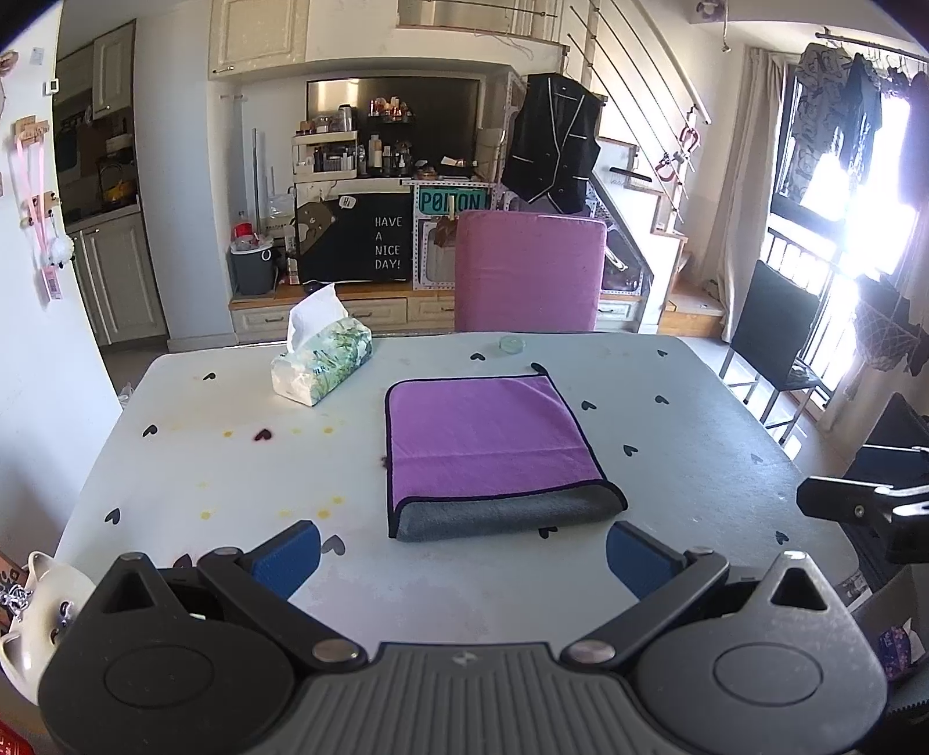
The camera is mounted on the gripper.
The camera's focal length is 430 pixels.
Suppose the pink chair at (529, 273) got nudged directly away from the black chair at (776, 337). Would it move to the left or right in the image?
left

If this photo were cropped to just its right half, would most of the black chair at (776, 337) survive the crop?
yes

